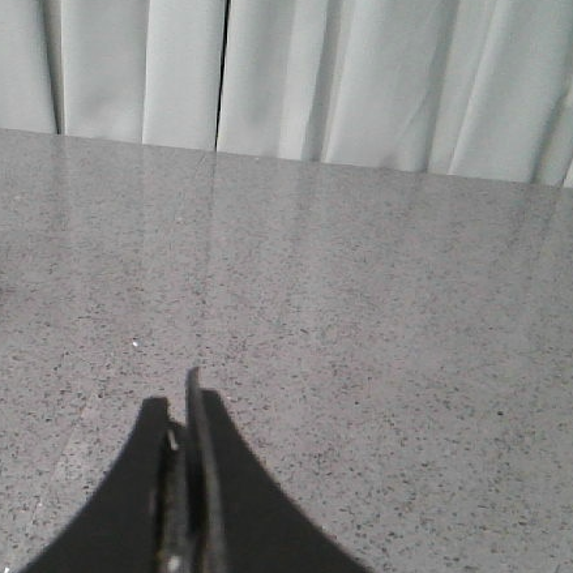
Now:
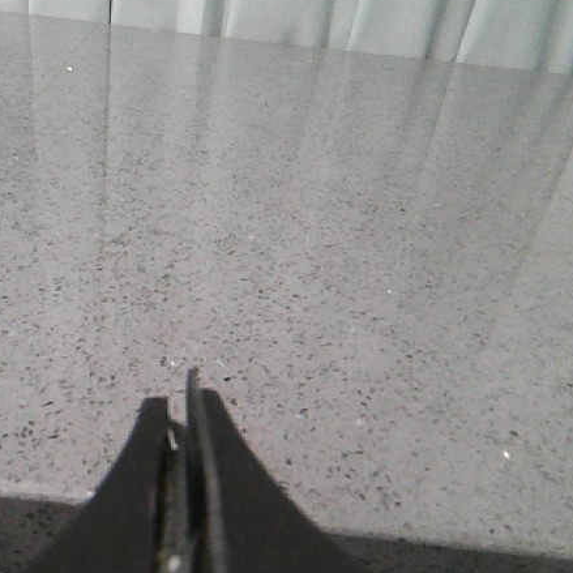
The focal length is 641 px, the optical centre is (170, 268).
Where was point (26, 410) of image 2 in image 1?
out of view
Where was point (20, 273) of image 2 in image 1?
hidden
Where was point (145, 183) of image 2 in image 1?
[250, 376]
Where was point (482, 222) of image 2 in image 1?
out of view
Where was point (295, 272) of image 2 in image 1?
[392, 500]
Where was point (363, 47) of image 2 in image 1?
[466, 171]
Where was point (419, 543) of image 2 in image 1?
out of view
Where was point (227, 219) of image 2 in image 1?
[327, 426]
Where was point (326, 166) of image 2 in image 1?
[424, 349]
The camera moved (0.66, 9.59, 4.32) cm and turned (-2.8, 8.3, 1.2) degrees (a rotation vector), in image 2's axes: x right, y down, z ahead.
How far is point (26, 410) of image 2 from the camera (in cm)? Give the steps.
Same point in image 1: out of view, so can't triangulate
Depth ≈ 20.7 cm
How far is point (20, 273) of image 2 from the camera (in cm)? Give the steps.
Same point in image 1: hidden, so can't triangulate
Depth ≈ 27.5 cm
